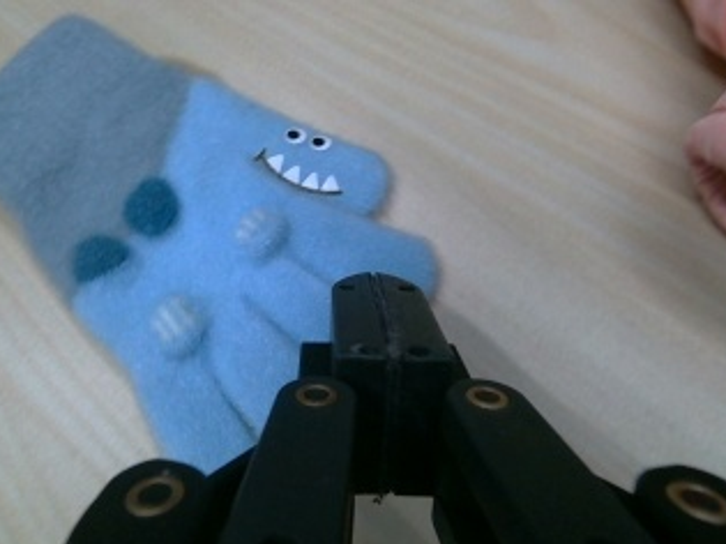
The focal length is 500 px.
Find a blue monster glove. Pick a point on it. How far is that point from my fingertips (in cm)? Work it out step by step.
Where the fingertips would meet: at (361, 305), depth: about 11.2 cm
Blue monster glove: at (192, 206), depth: about 13.1 cm
Forward = object depth - fingertip depth = 13.1 - 11.2 = 1.9 cm
Right of the fingertips: about -4.3 cm
Down from the fingertips: about -2.5 cm
Straight-line distance = sqrt(forward^2 + right^2 + down^2) = sqrt(1.9^2 + (-4.3)^2 + (-2.5)^2) = 5.3 cm
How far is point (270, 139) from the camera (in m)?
0.138
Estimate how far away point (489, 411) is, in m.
0.066
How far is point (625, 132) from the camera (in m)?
0.129
